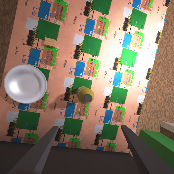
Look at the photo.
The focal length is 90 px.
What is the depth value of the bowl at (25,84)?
approximately 43.4 cm

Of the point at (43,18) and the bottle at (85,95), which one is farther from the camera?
the point at (43,18)

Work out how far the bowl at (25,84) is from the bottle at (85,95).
approximately 29.3 cm

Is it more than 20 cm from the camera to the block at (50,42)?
yes

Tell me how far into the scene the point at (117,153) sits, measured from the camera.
approximately 56.2 cm

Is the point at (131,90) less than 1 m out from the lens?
yes

